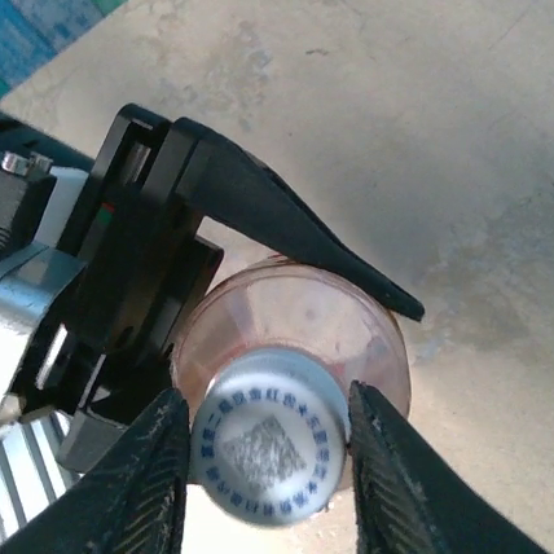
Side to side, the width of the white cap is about 28 millimeters.
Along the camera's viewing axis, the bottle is 100 millimeters out.
